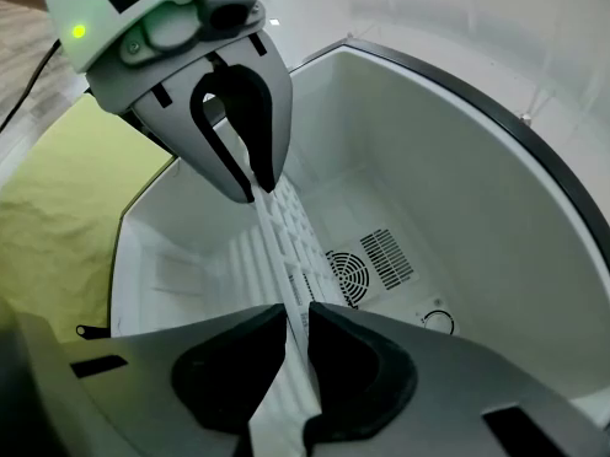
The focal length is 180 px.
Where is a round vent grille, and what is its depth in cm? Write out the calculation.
Position in the image: (349, 270)
Opposite edges: (343, 252), (362, 298)
Apparent span = sqrt((362 - 343)^2 + (298 - 252)^2) = 50 px
Real span ≈ 7.4 cm
Distance = focal length * real span / apparent span = 180 * 7.4 / 50 = 26.6 cm
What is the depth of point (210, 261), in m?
0.359
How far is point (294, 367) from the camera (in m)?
0.239
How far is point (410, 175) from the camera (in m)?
0.200
